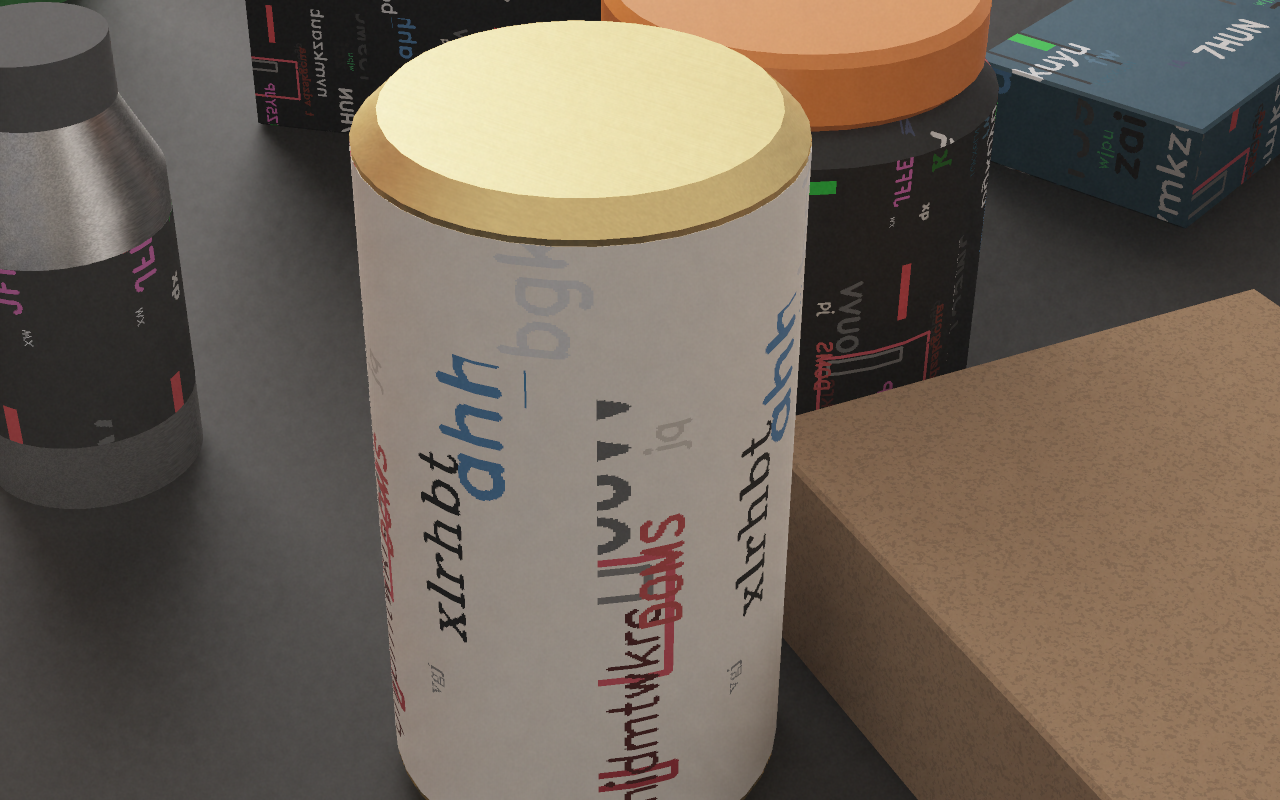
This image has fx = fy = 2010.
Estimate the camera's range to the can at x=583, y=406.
27.6 cm
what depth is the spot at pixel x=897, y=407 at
37.0 cm
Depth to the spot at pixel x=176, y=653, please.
37.2 cm
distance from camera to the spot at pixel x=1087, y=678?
30.8 cm
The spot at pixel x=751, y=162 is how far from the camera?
27.2 cm
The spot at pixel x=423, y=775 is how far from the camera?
33.2 cm
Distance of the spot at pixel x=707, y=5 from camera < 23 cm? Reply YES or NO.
NO
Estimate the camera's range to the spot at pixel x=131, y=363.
39.5 cm
